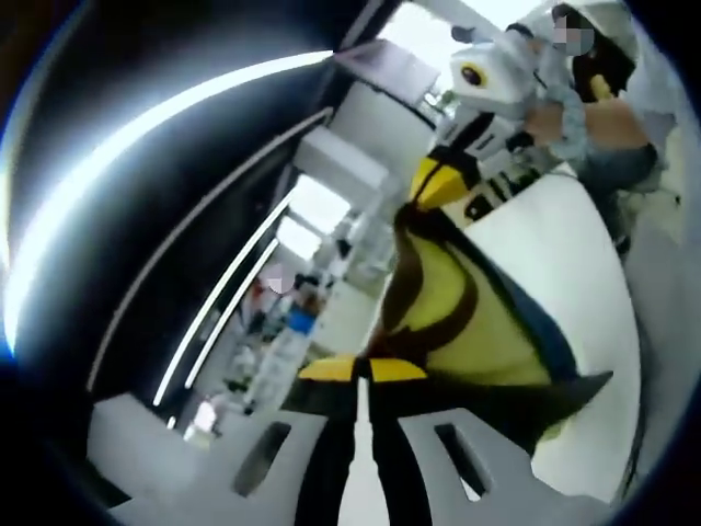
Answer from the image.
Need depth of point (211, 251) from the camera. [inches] It's about 143.2 in away.
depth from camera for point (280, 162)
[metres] Point (280, 162) sits about 4.283 m away.
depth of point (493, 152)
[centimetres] About 16.2 cm.
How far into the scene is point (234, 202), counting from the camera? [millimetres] 3563 mm, roughly.
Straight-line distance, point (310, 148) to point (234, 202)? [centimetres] My estimate is 178.4 cm.
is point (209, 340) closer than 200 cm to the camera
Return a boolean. False
